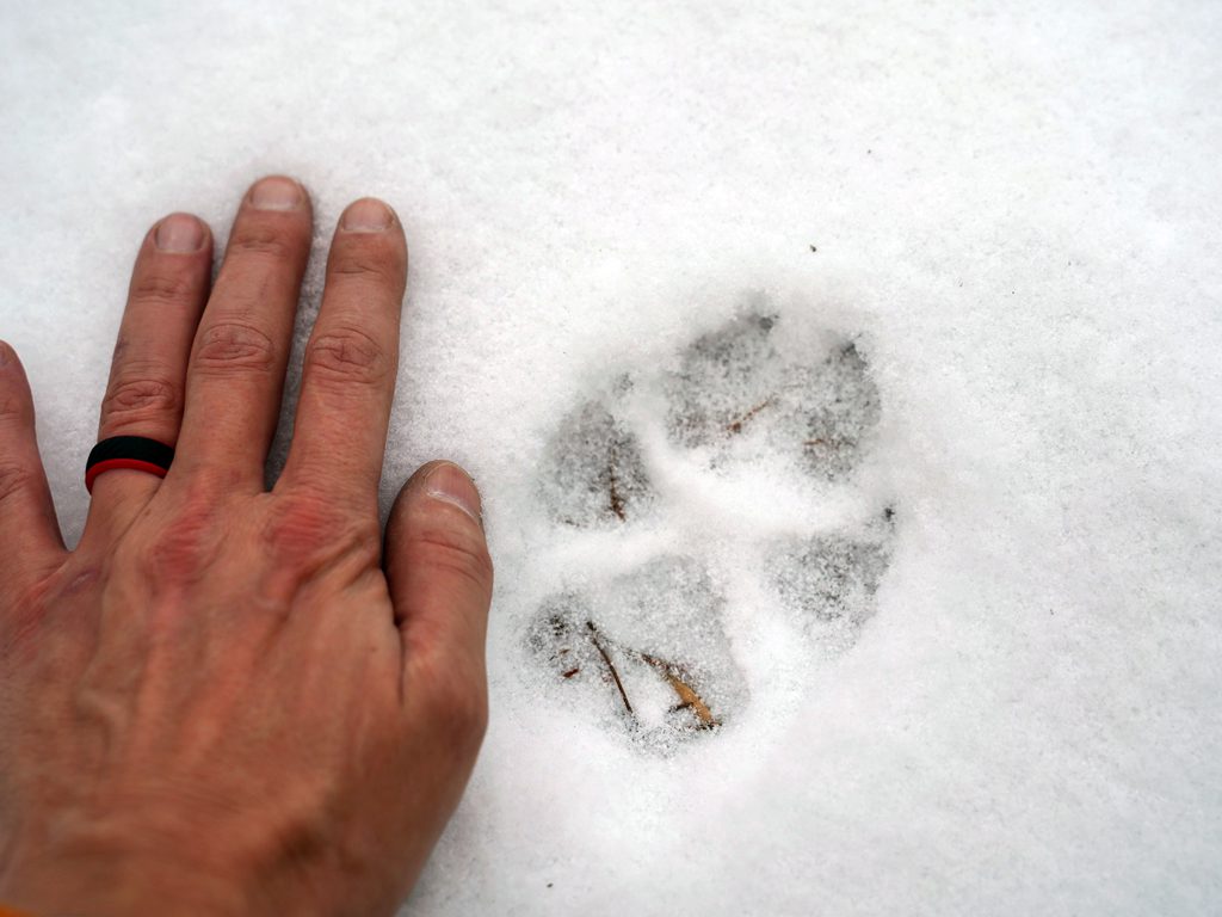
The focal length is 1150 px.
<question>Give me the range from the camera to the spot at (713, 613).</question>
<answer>30.6 centimetres</answer>
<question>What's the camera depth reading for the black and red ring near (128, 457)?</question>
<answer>28.9 centimetres</answer>
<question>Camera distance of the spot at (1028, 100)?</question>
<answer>31.6 centimetres</answer>
